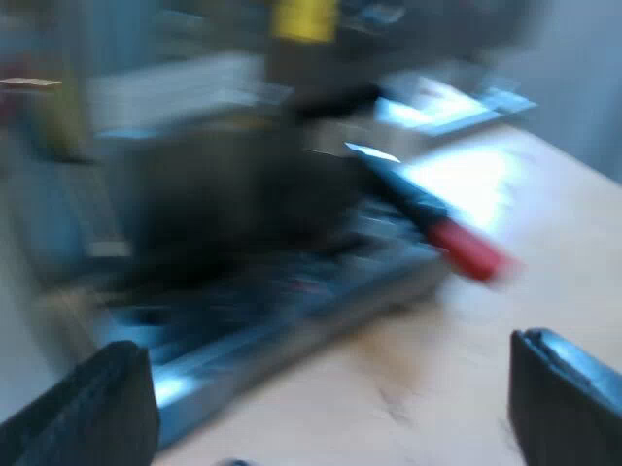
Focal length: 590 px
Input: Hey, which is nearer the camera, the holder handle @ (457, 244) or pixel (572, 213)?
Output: the holder handle @ (457, 244)
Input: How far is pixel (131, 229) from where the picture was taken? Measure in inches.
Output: ~17.3 inches
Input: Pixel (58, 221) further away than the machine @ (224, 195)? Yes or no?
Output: no
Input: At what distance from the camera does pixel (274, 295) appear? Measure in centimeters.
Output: ~43.9 centimeters
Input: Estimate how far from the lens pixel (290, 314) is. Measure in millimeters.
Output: ~427 millimeters
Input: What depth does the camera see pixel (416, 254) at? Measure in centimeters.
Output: ~48.9 centimeters
